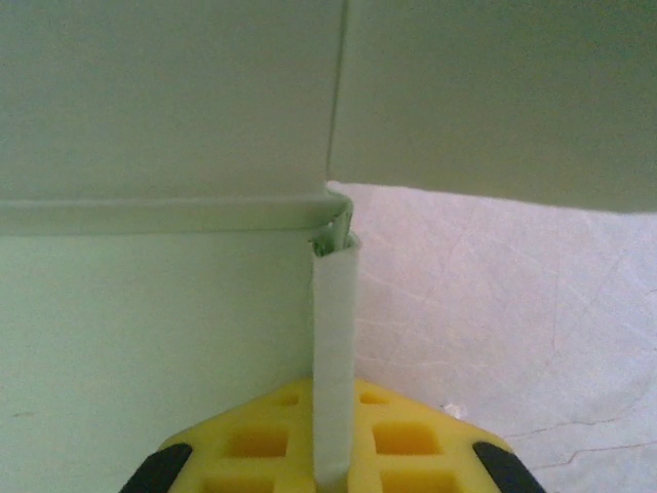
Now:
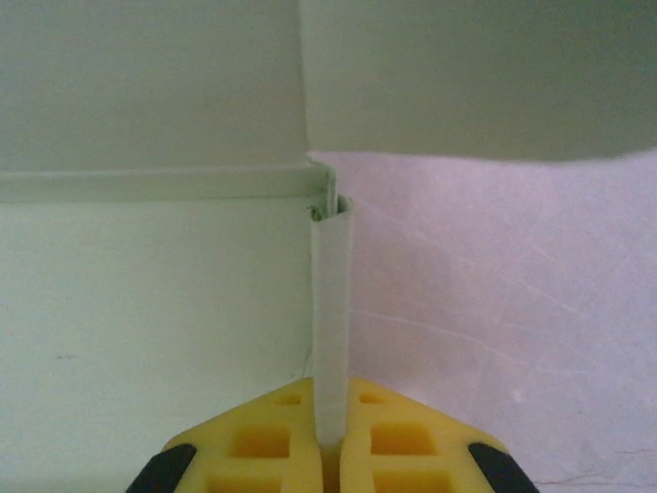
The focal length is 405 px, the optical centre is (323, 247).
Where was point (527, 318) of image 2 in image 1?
[374, 312]
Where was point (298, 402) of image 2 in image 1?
on the gripper
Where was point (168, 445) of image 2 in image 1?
on the gripper
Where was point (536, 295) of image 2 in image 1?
[380, 285]
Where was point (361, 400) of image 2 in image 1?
on the gripper
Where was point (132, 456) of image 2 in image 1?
out of view
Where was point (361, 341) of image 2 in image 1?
[200, 355]
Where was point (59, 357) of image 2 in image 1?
out of view
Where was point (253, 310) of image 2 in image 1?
[70, 333]
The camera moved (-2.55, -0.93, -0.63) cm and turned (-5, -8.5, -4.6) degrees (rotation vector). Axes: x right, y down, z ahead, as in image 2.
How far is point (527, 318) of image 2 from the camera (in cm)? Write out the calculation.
Match in image 1: (374, 312)
Lens distortion: small
With the camera's turn undone = (374, 312) rotated by (5, 8.5, 4.6) degrees = (432, 284)
Shift in x = 432 - 527 = -95 px
Pixels from centre = 432 - 323 = 109 px
Depth = (focal length * move right - pixels from centre * move ahead) / shift = (405 * (-2.55) - 109 * (-0.63)) / (-95) = (-1032.75 - (-68.67)) / (-95) = -964.08 / (-95) = 10.1 cm
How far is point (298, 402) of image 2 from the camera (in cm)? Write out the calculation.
Match in image 1: it moves with the camera, so can't triangulate
Depth by eye ≈ 8.0 cm
